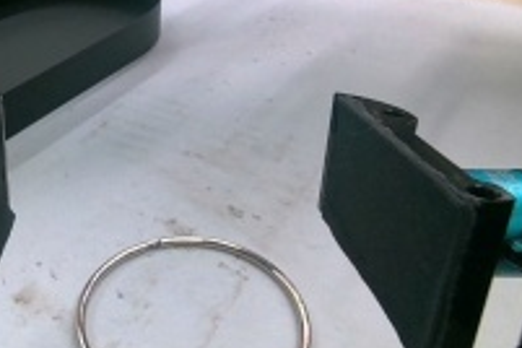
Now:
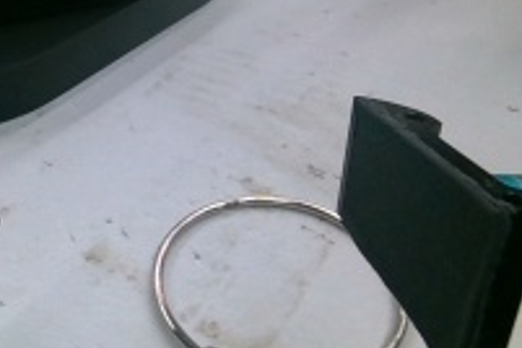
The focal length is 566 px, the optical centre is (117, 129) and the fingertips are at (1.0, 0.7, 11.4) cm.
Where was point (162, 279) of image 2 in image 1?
[86, 318]
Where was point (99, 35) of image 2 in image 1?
[39, 85]
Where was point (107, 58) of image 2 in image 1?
[48, 107]
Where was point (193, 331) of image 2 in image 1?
out of view
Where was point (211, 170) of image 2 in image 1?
[139, 212]
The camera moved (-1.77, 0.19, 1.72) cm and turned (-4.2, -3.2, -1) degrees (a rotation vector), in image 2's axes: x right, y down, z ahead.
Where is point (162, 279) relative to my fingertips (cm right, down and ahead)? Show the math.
Same point in image 1: (86, 318)
Lens distortion: small
Without the rotation = (86, 318) rotated by (4.2, 3.2, 1) degrees = (115, 272)
Shift in x = 115 - 162 = -47 px
Pixels from centre = 115 - 117 = -2 px
Depth = (focal length · move right - pixels from centre · move ahead) / shift = (566 · (-1.77) - (-2) · 1.72) / (-47) = (-1001.82 - (-3.44)) / (-47) = -998.38 / (-47) = 21.2 cm
Right of the camera = (x - centre x) · depth / focal length = (162 - 117) · 21.2 / 566 = 1.7 cm
Down from the camera = (y - centre y) · depth / focal length = (279 - 129) · 21.2 / 566 = 5.6 cm
From the fingertips = (right, down, depth) - fingertips = (1.7, 5.6, 21.2) - (1.0, 0.7, 11.4) = (0.7, 4.9, 9.8) cm
Would the fingertips close on that exact spot? no
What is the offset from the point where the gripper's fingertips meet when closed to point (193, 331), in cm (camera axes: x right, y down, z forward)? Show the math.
Same point in image 1: out of view, so can't triangulate
Estimated depth ≈ 19.2 cm
Right of the camera = (x - centre x) · depth / focal length = (193 - 117) · 19.2 / 566 = 2.6 cm
Down from the camera = (y - centre y) · depth / focal length = (331 - 129) · 19.2 / 566 = 6.9 cm
From the fingertips = (right, down, depth) - fingertips = (2.6, 6.9, 19.2) - (1.0, 0.7, 11.4) = (1.6, 6.2, 7.8) cm
Would the fingertips close on that exact spot? no
